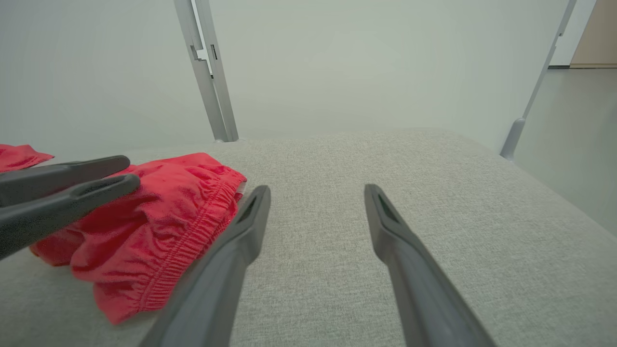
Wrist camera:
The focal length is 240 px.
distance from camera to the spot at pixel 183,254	157 mm
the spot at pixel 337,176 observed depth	309 mm
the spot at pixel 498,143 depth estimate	826 mm
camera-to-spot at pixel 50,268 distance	203 mm
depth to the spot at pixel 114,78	618 mm
